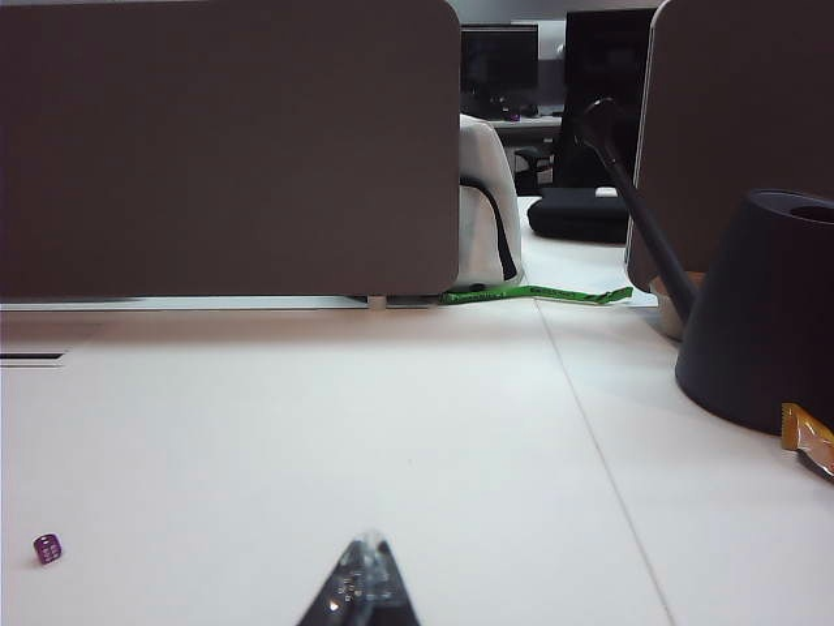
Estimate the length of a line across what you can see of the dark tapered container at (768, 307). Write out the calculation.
Actual size ~ 19.0 cm
Edges: (754, 192), (754, 429)
Size in the image = 429 - 192 = 237 px
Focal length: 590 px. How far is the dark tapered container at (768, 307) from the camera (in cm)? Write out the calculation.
Depth = focal length * actual size / size in the image = 590 * 19.0 / 237 = 47.3 cm
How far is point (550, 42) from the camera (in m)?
3.543
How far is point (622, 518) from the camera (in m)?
0.384
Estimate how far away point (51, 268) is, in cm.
71.2
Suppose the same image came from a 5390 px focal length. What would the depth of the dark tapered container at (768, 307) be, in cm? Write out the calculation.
Depth = focal length * actual size / size in the image = 5390 * 19.0 / 237 = 432.1 cm
